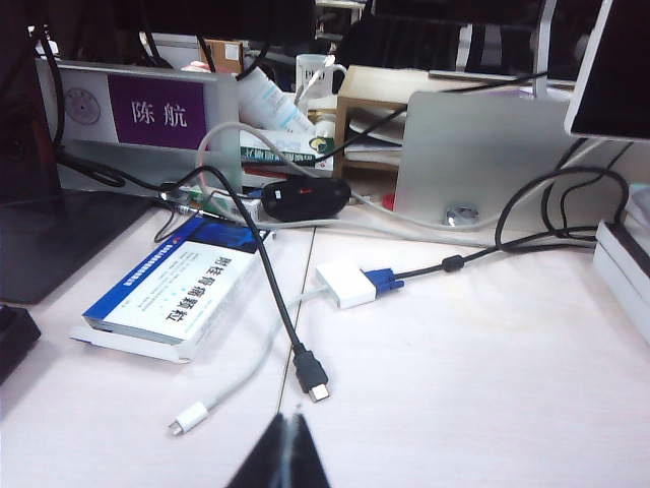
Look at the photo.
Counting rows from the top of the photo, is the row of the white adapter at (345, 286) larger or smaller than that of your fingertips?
smaller

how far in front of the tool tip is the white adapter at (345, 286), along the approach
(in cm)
30.0

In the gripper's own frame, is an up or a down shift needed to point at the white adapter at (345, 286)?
down

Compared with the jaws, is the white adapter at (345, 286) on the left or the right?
right

